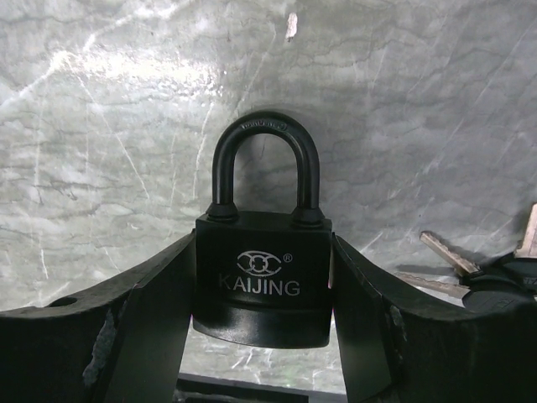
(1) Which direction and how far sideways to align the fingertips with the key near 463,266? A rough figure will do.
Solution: Right: 0.10 meters.
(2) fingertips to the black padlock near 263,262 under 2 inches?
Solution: Yes.
